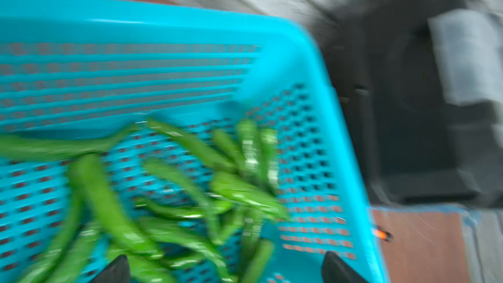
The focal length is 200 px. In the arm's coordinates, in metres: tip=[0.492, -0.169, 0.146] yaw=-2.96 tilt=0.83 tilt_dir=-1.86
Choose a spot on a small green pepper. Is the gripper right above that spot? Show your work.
Small green pepper: at (163, 229)
Going straight down, the gripper lands at: (184, 230)
Offset right in the image ≈ -0.018 m
Offset up in the image ≈ 0.001 m
Image right, in the arm's axes = (cos(yaw), sin(yaw)) = (cos(-2.96), sin(-2.96)) = (-0.984, -0.181)
Image up, in the arm's axes = (-sin(yaw), cos(yaw)) = (0.181, -0.984)
Move = offset right × image right + offset up × image up = -0.018 × (-0.984, -0.181) + 0.001 × (0.181, -0.984) = (0.018, 0.002) m
New position = tip + move = (0.492, -0.169) + (0.018, 0.002) = (0.510, -0.167) m
Length of the move = √(0.018² + 0.002²) = 0.018 m
Lined up (within 0.02 m)? 0.018 < 0.02, so yes
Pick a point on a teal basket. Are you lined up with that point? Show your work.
Teal basket: at (66, 66)
Going straight down, the gripper lands at: (184, 230)
Offset right in the image ≈ -0.090 m
Offset up in the image ≈ 0.101 m
Image right, in the arm's axes = (cos(yaw), sin(yaw)) = (cos(-2.96), sin(-2.96)) = (-0.984, -0.181)
Image up, in the arm's axes = (-sin(yaw), cos(yaw)) = (0.181, -0.984)
Move = offset right × image right + offset up × image up = -0.090 × (-0.984, -0.181) + 0.101 × (0.181, -0.984) = (0.107, -0.083) m
New position = tip + move = (0.492, -0.169) + (0.107, -0.083) = (0.599, -0.252) m
Length of the move = √(0.107² + (-0.083)²) = 0.135 m
Lined up (within 0.02 m)? 0.135 ≥ 0.02, so no
